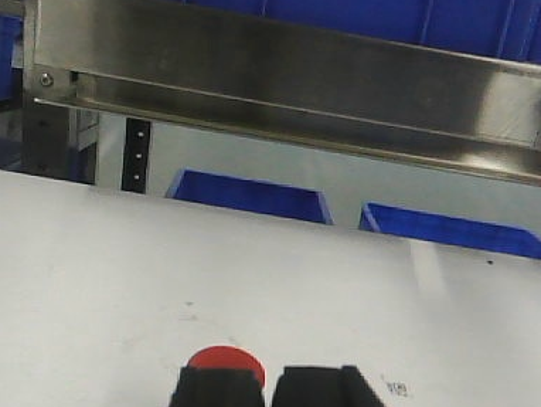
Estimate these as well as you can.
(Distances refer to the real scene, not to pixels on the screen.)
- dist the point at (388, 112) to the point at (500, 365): 22.5 centimeters
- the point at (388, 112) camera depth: 59.8 centimeters
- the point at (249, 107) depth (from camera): 61.7 centimeters
